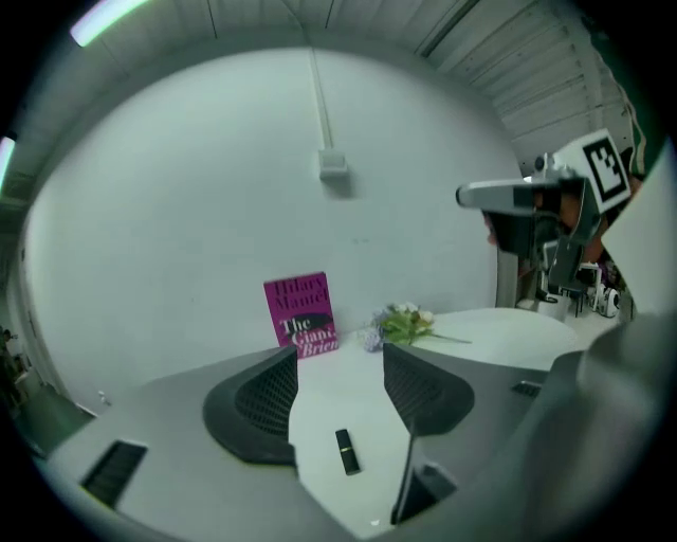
The 3D distance between the pink book at x=300, y=312 and the surface at x=474, y=342 comes to 19 inches.
The pink book at x=300, y=312 appears at a camera distance of 16 inches.
Along the camera's viewing axis, the surface at x=345, y=292 is 20 inches out.
From where the picture was taken, the surface at x=223, y=167 is about 15 inches away.
Of the two, the surface at x=474, y=342 and the surface at x=392, y=244, the farther is the surface at x=392, y=244.
The 3D distance between the surface at x=294, y=319 and the surface at x=392, y=244 comes to 16 inches.
